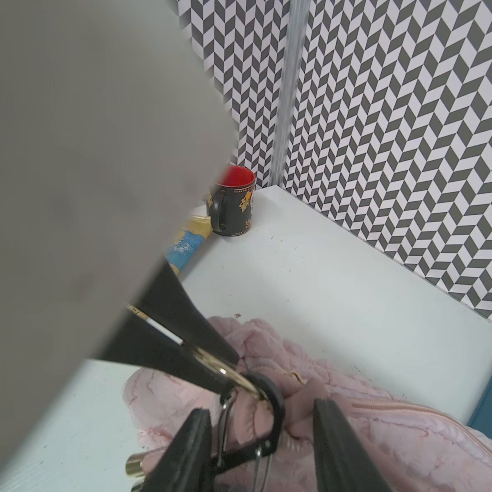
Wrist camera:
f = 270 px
Straight-line range from the fingertips to the mug near (230, 197): 45 cm.
